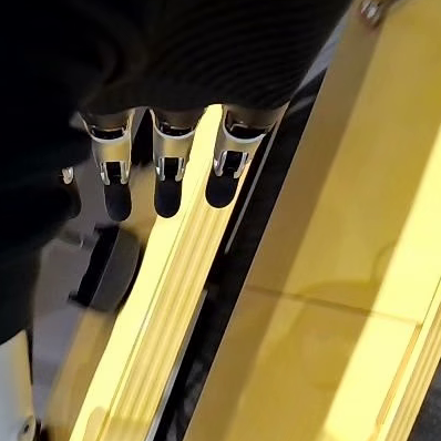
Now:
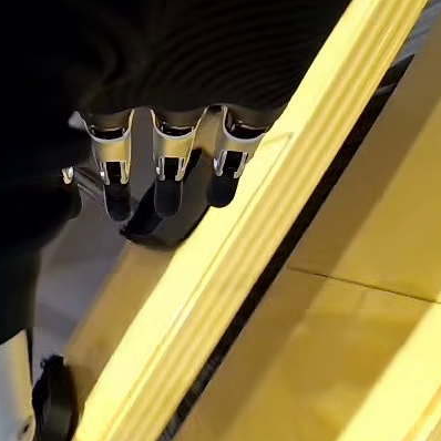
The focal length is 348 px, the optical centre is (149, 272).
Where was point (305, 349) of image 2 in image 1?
[268, 366]
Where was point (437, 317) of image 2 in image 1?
[373, 328]
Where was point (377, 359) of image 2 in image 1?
[330, 371]
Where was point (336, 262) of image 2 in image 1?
[286, 277]
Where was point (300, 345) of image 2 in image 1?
[264, 362]
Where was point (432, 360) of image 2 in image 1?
[377, 369]
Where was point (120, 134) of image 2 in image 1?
on the gripper
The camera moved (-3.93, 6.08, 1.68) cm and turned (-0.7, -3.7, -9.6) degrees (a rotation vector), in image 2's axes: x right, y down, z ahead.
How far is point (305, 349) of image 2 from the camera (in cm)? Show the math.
Match in image 1: (268, 366)
Lens distortion: small
Without the rotation = (268, 366) rotated by (0.7, 3.7, 9.6) degrees = (276, 384)
Disparity in y = 384 - 349 = 35 px
Pixels from centre = 384 - 272 = 112 px
Depth = (focal length * move down - pixels from centre * move ahead) / disparity = (348 * 6.08 - 112 * 1.68) / 35 = (2115.84 - 188.16) / 35 = 1927.68 / 35 = 55.1 cm
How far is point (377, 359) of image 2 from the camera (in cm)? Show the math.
Match in image 1: (330, 371)
Lens distortion: small
Without the rotation = (330, 371) rotated by (0.7, 3.7, 9.6) degrees = (339, 401)
Disparity in y = 401 - 359 = 42 px
Pixels from centre = 401 - 272 = 129 px
Depth = (focal length * move down - pixels from centre * move ahead) / disparity = (348 * 6.08 - 129 * 1.68) / 42 = (2115.84 - 216.72) / 42 = 1899.12 / 42 = 45.2 cm
